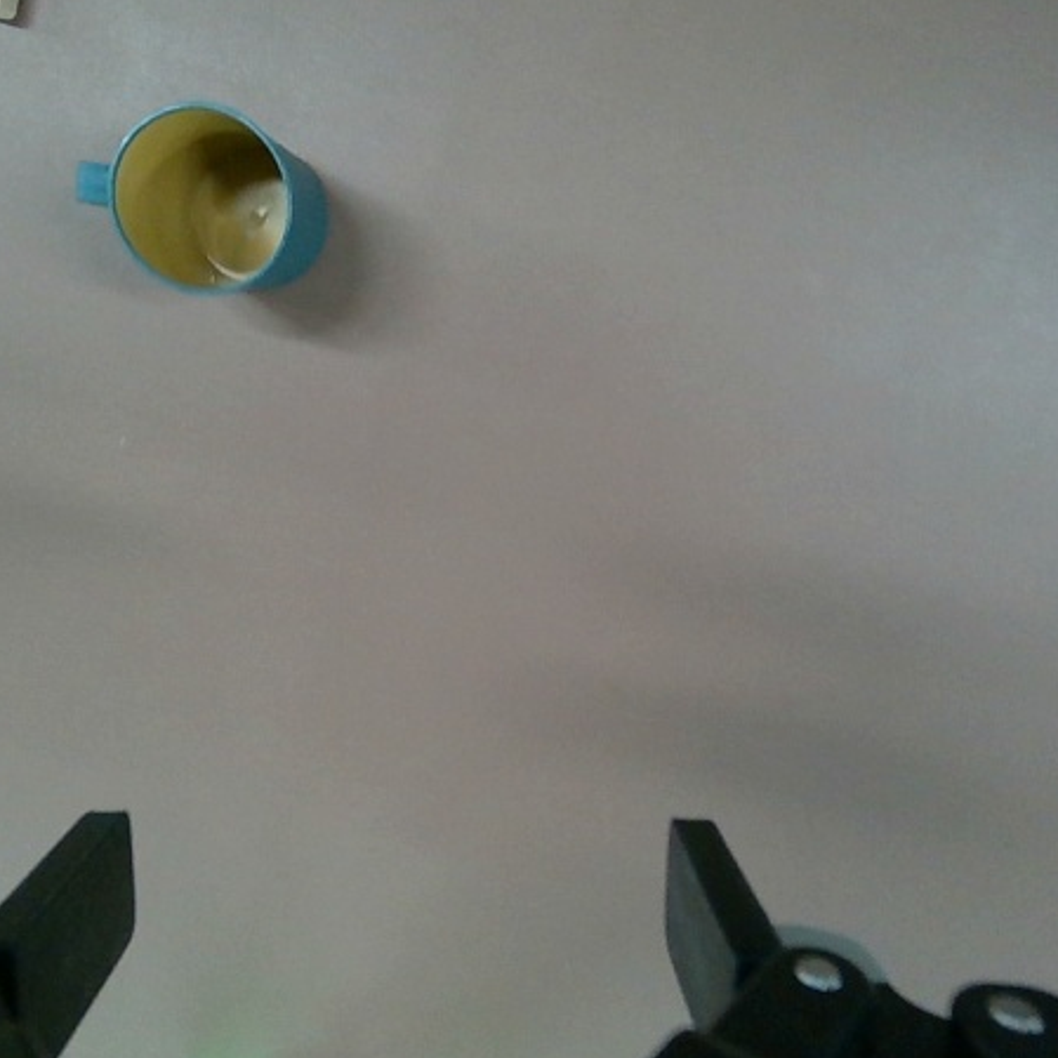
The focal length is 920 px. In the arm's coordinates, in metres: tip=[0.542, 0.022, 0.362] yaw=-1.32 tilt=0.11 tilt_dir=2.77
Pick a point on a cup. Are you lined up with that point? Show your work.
Cup: pixel (217, 208)
Where the gripper would land: (481, 483)
Error right in the image ≈ -0.138 m
Error up in the image ≈ 0.150 m
Image right, in the arm's axes = (cos(yaw), sin(yaw)) = (cos(-1.32), sin(-1.32)) = (0.248, -0.969)
Image up, in the arm's axes = (-sin(yaw), cos(yaw)) = (0.969, 0.248)
Move = error right × image right + error up × image up = -0.138 × (0.248, -0.969) + 0.150 × (0.969, 0.248) = (0.111, 0.171) m
Target = tip + move = (0.542, 0.022) + (0.111, 0.171) = (0.653, 0.193) m
Length of the move = √(0.111² + 0.171²) = 0.204 m
Lined up (within 0.02 m)? 0.204 ≥ 0.02, so no
